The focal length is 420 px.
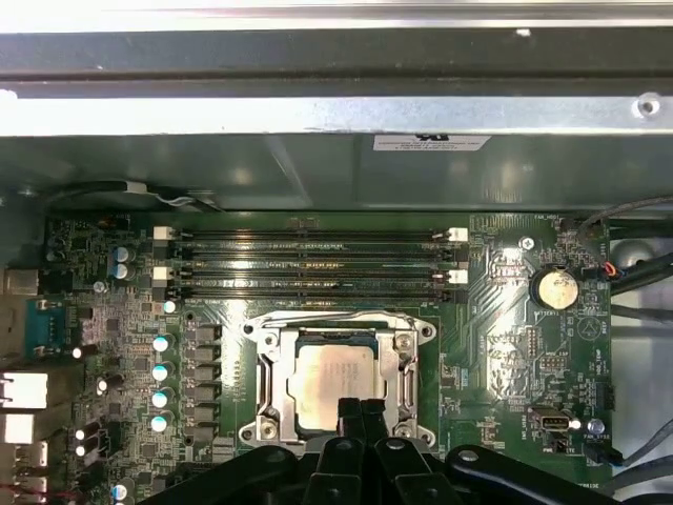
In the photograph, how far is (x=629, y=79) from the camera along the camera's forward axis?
7.2 cm

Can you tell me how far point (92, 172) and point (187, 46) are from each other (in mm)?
106

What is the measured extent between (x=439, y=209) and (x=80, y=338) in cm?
20.4

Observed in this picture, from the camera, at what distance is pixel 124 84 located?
7.5cm

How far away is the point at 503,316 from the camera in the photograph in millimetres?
218

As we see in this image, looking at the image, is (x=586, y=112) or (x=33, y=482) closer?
(x=586, y=112)

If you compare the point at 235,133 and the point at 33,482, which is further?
the point at 33,482

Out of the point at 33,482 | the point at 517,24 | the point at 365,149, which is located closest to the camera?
the point at 517,24

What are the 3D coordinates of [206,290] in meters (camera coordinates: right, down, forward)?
(-0.067, 0.018, 0.221)

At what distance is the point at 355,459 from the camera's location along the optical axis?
0.10m

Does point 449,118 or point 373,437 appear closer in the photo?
point 449,118

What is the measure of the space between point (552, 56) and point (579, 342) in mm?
188

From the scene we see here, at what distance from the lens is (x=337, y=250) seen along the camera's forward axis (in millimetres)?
220

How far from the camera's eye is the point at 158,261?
0.736 feet

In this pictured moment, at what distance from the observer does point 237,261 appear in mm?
223

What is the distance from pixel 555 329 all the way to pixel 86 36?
22.8 centimetres

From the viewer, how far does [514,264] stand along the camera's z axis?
21.8 cm

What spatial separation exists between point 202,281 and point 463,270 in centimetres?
13.5

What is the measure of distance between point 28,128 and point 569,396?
0.25 m

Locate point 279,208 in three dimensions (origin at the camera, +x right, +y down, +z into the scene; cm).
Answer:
(-2.9, -2.6, 22.1)

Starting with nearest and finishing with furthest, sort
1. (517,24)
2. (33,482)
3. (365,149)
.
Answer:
(517,24)
(365,149)
(33,482)

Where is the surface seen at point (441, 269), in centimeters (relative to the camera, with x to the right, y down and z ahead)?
(5.5, 0.6, 21.4)

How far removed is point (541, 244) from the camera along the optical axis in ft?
0.72
